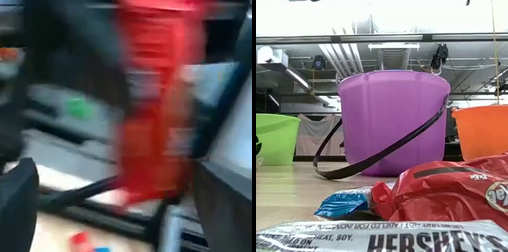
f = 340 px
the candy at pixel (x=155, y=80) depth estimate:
4.1 inches
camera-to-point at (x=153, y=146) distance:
4.1 inches
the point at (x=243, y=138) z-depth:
158.8 inches
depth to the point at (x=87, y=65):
4.8 inches
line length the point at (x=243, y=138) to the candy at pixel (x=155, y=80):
163.1 inches
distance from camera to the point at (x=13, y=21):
5.9 inches
